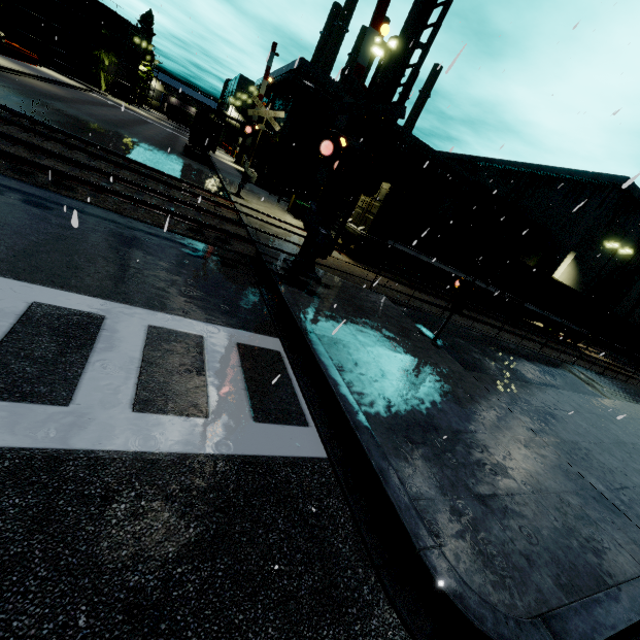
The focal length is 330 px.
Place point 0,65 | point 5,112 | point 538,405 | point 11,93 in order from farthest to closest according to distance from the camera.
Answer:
point 0,65, point 11,93, point 5,112, point 538,405

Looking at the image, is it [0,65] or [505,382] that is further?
[0,65]

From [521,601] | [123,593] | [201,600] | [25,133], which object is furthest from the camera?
[25,133]

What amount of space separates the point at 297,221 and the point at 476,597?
67.7ft

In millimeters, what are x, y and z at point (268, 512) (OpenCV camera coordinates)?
(-508, 1908, 3272)

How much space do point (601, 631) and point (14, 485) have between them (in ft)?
18.7

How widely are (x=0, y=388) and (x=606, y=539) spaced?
8080mm

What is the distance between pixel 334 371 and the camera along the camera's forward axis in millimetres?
5781

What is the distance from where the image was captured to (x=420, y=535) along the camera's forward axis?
3.47 meters

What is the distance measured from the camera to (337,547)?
129 inches

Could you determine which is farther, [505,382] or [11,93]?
[11,93]

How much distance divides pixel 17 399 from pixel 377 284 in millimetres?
12294

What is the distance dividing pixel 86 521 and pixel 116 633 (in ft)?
2.64

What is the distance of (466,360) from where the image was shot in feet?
38.1

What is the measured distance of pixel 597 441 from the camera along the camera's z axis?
887 centimetres

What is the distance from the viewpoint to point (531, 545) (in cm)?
412

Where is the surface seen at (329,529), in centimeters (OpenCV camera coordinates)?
(10, 216, 341)

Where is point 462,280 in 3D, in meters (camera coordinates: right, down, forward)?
(4.30, -1.18, 9.93)

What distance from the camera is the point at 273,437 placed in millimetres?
4185

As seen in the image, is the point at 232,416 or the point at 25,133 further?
the point at 25,133

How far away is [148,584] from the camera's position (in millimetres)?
2389

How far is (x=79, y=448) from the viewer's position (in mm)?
3016

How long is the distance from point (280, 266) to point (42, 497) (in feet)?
27.3
